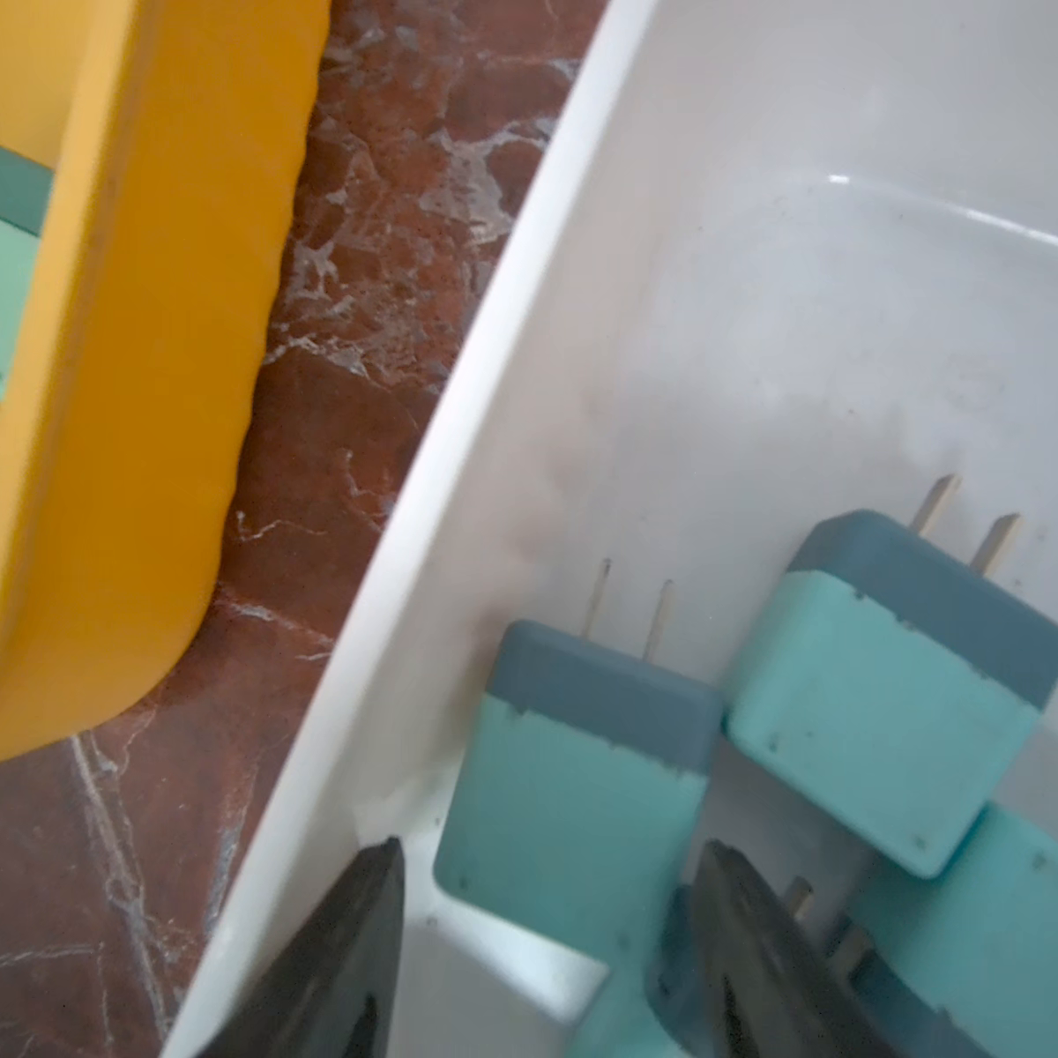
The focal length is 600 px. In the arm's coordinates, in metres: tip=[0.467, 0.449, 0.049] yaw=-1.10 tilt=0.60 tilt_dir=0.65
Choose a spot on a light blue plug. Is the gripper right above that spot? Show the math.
Light blue plug: at (569, 778)
Spot straight below the gripper: (552, 858)
Gap right in the picture ≈ 0.003 m
Gap up in the picture ≈ 0.013 m
Picture right, in the arm's axes = (cos(yaw), sin(yaw)) = (cos(-1.10), sin(-1.10)) = (0.454, -0.891)
Picture up, in the arm's axes = (-sin(yaw), cos(yaw)) = (0.891, 0.454)
Move = gap right · picture right + gap up · picture up = 0.003 · (0.454, -0.891) + 0.013 · (0.891, 0.454) = (0.013, 0.003) m
Target = tip + move = (0.467, 0.449) + (0.013, 0.003) = (0.480, 0.452) m
Distance to move = √(0.013² + 0.003²) = 0.013 m
Lined up (within 0.02 m)? 0.013 < 0.02, so yes
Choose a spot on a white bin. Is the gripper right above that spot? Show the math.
White bin: at (815, 322)
Spot straight below the gripper: (552, 858)
Gap right in the picture ≈ 0.055 m
Gap up in the picture ≈ 0.098 m
Picture right, in the arm's axes = (cos(yaw), sin(yaw)) = (cos(-1.10), sin(-1.10)) = (0.454, -0.891)
Picture up, in the arm's axes = (-sin(yaw), cos(yaw)) = (0.891, 0.454)
Move = gap right · picture right + gap up · picture up = 0.055 · (0.454, -0.891) + 0.098 · (0.891, 0.454) = (0.112, -0.005) m
Target = tip + move = (0.467, 0.449) + (0.112, -0.005) = (0.579, 0.444) m
Distance to move = √(0.112² + (-0.005)²) = 0.112 m
Lined up (within 0.02 m)? 0.112 ≥ 0.02, so no
